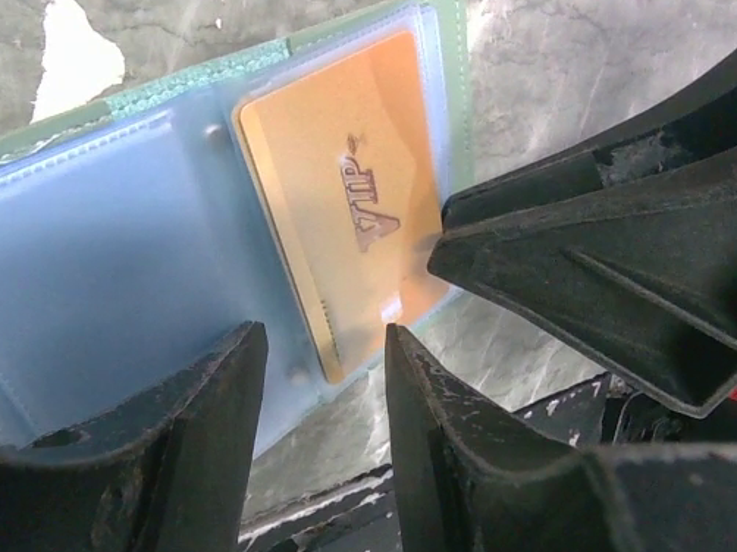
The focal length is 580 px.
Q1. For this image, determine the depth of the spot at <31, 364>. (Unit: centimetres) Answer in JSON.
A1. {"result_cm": 11.7}

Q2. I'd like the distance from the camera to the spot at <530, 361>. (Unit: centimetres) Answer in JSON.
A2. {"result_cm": 25.8}

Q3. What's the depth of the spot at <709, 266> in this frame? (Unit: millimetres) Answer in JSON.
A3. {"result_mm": 140}

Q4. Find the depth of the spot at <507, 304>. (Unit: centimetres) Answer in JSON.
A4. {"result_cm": 16.1}

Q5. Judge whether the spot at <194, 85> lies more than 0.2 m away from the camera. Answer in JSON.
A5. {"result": false}

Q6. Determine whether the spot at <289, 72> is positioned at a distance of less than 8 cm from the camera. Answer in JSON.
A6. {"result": false}

